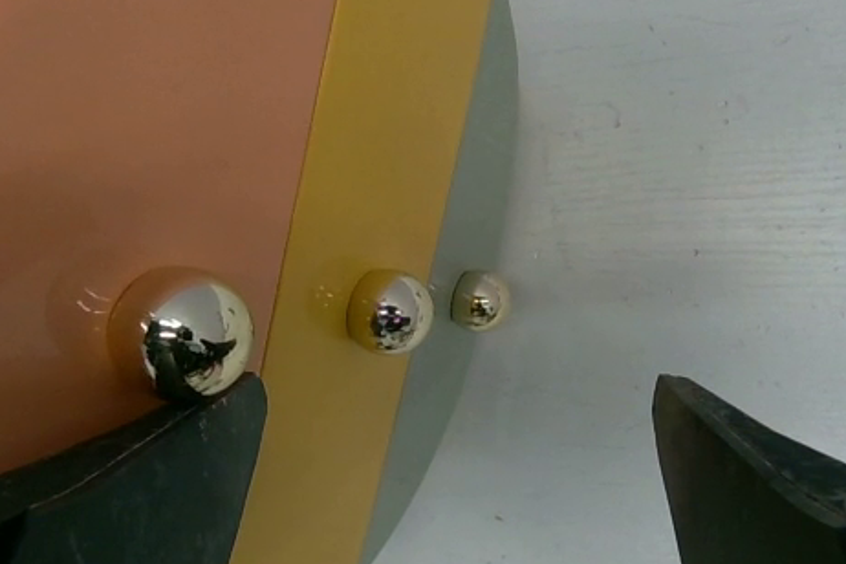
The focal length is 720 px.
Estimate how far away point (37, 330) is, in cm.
11.1
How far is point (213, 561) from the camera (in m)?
0.125
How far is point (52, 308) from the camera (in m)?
0.112
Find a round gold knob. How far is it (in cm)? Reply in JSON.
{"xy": [390, 306], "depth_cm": 18.1}
